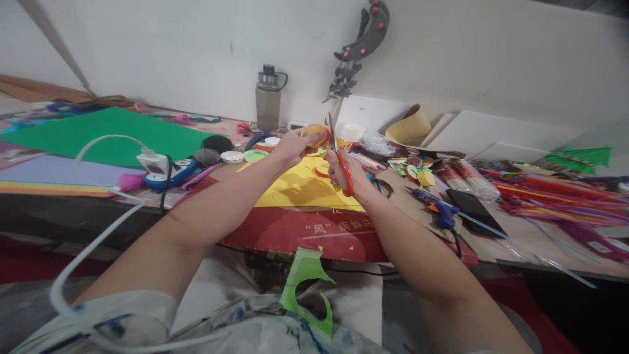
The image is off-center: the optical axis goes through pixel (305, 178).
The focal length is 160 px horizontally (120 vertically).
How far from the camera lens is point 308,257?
246mm

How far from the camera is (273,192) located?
33.7 cm

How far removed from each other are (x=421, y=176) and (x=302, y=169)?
1.159ft

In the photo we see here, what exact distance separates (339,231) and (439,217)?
241 millimetres

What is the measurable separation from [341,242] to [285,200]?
5.68 inches

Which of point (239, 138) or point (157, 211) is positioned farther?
point (239, 138)

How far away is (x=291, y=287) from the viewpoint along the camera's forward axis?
266mm

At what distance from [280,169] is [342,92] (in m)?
0.418

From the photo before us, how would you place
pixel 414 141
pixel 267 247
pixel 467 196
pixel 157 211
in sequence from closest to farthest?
pixel 267 247, pixel 157 211, pixel 467 196, pixel 414 141

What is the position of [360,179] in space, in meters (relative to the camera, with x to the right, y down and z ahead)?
(0.095, 0.002, 0.268)

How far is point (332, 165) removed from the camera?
10.52 inches

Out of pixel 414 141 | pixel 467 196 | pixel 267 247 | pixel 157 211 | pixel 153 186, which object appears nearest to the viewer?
pixel 267 247

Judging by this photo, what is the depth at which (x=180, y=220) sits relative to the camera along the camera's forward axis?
19.7cm

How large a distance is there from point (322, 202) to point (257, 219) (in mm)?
135

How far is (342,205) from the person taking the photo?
0.336m

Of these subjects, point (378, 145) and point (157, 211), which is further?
point (378, 145)

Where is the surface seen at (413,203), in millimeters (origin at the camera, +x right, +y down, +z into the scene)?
(260, 79, 374)

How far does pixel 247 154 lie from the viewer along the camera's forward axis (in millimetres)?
433

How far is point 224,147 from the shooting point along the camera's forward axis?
0.431m

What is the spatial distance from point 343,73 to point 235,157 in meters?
0.432

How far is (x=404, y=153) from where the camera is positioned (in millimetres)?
550

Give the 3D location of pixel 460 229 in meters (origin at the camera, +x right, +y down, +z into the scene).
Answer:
(0.337, 0.146, 0.337)

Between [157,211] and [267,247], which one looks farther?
[157,211]
